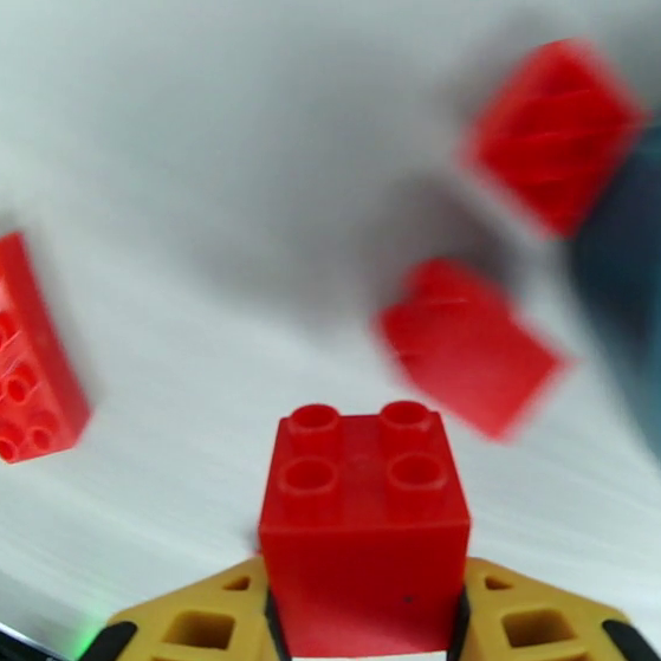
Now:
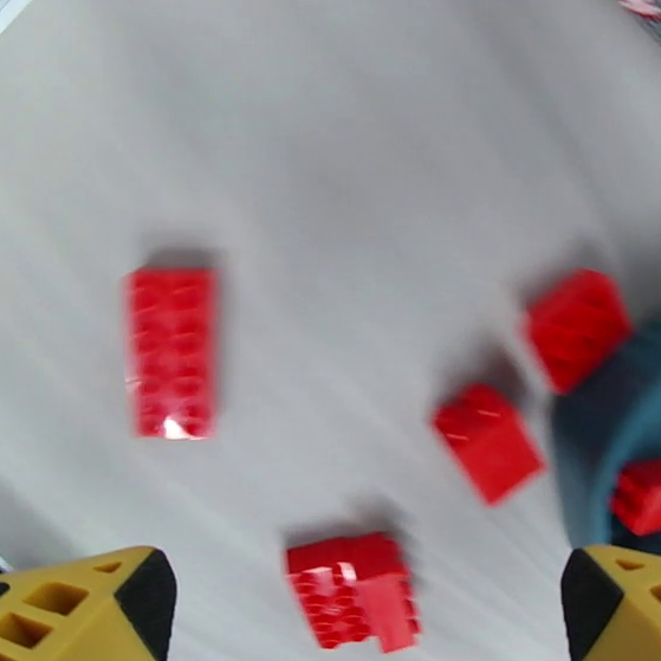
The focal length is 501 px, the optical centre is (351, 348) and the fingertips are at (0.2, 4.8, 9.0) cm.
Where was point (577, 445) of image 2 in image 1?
[612, 308]
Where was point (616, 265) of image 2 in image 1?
[595, 38]
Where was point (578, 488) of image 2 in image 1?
[632, 376]
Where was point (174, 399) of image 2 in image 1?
[14, 407]
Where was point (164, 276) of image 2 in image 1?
out of view
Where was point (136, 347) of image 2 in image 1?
out of view
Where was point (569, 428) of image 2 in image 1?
[596, 286]
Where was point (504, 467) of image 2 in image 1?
[498, 379]
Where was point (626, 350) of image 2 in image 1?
[646, 147]
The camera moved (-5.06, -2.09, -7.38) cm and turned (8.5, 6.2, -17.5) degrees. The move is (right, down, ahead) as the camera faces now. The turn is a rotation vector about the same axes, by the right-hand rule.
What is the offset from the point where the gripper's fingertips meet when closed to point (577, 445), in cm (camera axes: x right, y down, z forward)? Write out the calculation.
In image 1: (612, 308)
Lens distortion: too large to triangulate
Depth by eye ≈ 19.6 cm
Right of the camera ≈ 9.8 cm
Down from the camera ≈ 4.2 cm
Offset = (right, down, depth) − fingertips = (9.8, 4.2, 19.6) − (0.2, 4.8, 9.0) = (9.6, -0.6, 10.6) cm
Between the fingers? no
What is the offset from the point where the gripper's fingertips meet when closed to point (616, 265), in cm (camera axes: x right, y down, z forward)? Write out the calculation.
In image 1: (595, 38)
Lens distortion: too large to triangulate
Depth by eye ≈ 21.8 cm
Right of the camera ≈ 13.1 cm
Down from the camera ≈ -4.1 cm
Offset = (right, down, depth) − fingertips = (13.1, -4.1, 21.8) − (0.2, 4.8, 9.0) = (12.9, -8.9, 12.8) cm
Between the fingers? no
